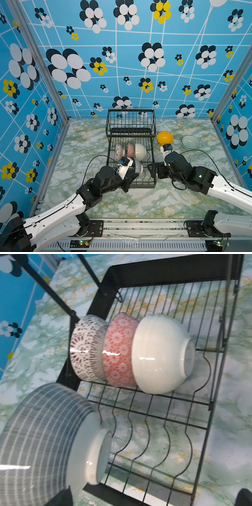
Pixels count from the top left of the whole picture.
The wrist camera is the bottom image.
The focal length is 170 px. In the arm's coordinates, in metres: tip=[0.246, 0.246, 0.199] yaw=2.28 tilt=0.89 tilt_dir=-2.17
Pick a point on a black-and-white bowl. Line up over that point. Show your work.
Black-and-white bowl: at (87, 348)
Spot straight below the gripper: (186, 484)
Offset right in the picture ≈ -0.134 m
Offset up in the picture ≈ 0.189 m
Picture right, in the arm's axes = (cos(yaw), sin(yaw)) = (cos(2.28), sin(2.28)) = (-0.651, 0.759)
Picture up, in the arm's axes = (-sin(yaw), cos(yaw)) = (-0.759, -0.651)
Move = offset right × picture right + offset up × picture up = -0.134 × (-0.651, 0.759) + 0.189 × (-0.759, -0.651) = (-0.056, -0.225) m
Target = tip + move = (0.246, 0.246) + (-0.056, -0.225) = (0.190, 0.021) m
Distance to move = √((-0.056)² + (-0.225)²) = 0.232 m
Lined up before the move (within 0.02 m)? 0.232 ≥ 0.02, so no
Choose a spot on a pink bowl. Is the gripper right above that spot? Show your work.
Pink bowl: at (120, 351)
Spot straight below the gripper: (186, 484)
Offset right in the picture ≈ -0.071 m
Offset up in the picture ≈ 0.166 m
Picture right, in the arm's axes = (cos(yaw), sin(yaw)) = (cos(2.28), sin(2.28)) = (-0.651, 0.759)
Picture up, in the arm's axes = (-sin(yaw), cos(yaw)) = (-0.759, -0.651)
Move = offset right × picture right + offset up × picture up = -0.071 × (-0.651, 0.759) + 0.166 × (-0.759, -0.651) = (-0.080, -0.162) m
Target = tip + move = (0.246, 0.246) + (-0.080, -0.162) = (0.166, 0.084) m
Distance to move = √((-0.080)² + (-0.162)²) = 0.181 m
Lined up (within 0.02 m)? 0.181 ≥ 0.02, so no
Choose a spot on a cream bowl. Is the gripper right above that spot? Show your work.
Cream bowl: at (159, 354)
Spot straight below the gripper: (186, 484)
Offset right in the picture ≈ -0.013 m
Offset up in the picture ≈ 0.149 m
Picture right, in the arm's axes = (cos(yaw), sin(yaw)) = (cos(2.28), sin(2.28)) = (-0.651, 0.759)
Picture up, in the arm's axes = (-sin(yaw), cos(yaw)) = (-0.759, -0.651)
Move = offset right × picture right + offset up × picture up = -0.013 × (-0.651, 0.759) + 0.149 × (-0.759, -0.651) = (-0.105, -0.107) m
Target = tip + move = (0.246, 0.246) + (-0.105, -0.107) = (0.141, 0.139) m
Distance to move = √((-0.105)² + (-0.107)²) = 0.150 m
Lined up (within 0.02 m)? 0.150 ≥ 0.02, so no
